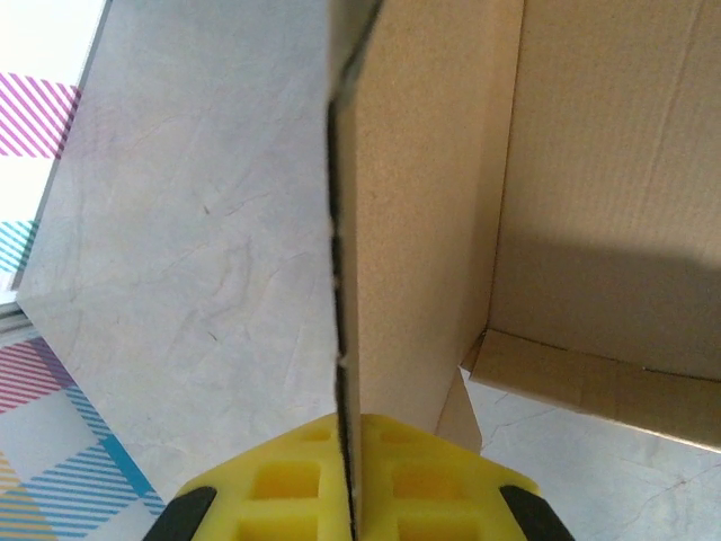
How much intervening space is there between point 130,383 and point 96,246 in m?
0.151

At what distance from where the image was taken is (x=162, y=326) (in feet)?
1.420

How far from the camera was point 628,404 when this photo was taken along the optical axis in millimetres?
226

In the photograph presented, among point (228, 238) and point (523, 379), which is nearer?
point (523, 379)

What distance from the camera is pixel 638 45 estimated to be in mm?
190

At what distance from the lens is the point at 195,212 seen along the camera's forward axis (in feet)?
1.261

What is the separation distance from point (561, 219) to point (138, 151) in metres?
0.362

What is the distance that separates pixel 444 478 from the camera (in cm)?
7.0

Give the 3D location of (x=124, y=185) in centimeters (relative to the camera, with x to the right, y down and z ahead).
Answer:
(-22.0, -8.3, 42.0)

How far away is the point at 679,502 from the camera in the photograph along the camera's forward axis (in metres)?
0.252

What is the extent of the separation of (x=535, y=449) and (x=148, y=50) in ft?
1.420

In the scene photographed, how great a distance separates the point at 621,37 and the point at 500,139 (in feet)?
0.209

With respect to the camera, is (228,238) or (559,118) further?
(228,238)

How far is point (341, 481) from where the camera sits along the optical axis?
0.214ft

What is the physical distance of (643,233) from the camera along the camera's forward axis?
214 millimetres

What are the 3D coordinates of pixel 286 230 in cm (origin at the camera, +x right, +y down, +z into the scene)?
(-5.2, -3.2, 34.3)

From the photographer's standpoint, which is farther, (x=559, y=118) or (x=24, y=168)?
(x=24, y=168)

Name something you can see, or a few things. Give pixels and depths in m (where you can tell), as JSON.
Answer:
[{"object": "pale grey table", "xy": [180, 225], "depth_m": 0.396}, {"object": "plain brown cardboard paper box", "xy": [416, 225]}]
